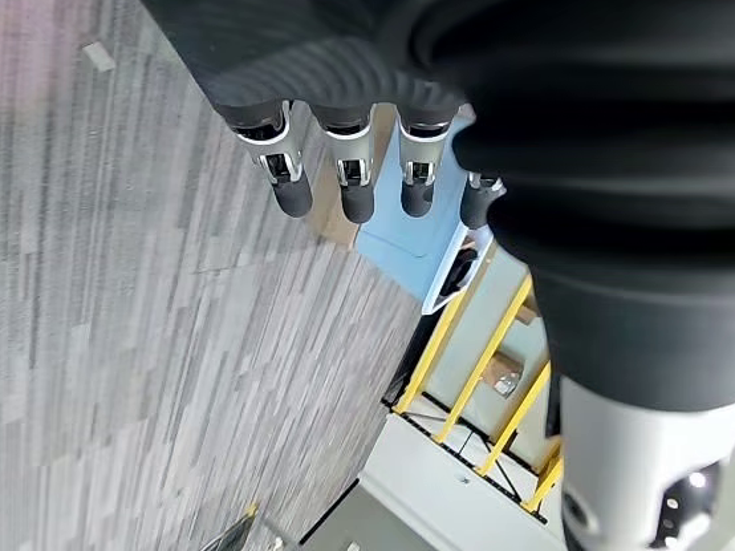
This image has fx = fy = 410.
Input: distance from camera to the surface at 40,341?
Output: 69.7 cm
Input: What is the depth value of the surface at 674,461?
Output: 6.6 cm
Input: Find the depth of the surface at 341,357.
Output: 175.1 cm
Input: Checking: how far is the surface at 198,55 from my camera right now?
Output: 8.9 cm
Input: how about the surface at 636,519, is it farther than 10 cm from the camera
Answer yes or no.
Output: no
Input: Distance between the surface at 674,461 and the surface at 466,246 please
Output: 107.9 cm
Input: Give me the depth of the surface at 466,246.
Output: 111.7 cm
Input: What's the z-distance of the surface at 60,510 from the camera?
Output: 89.6 cm
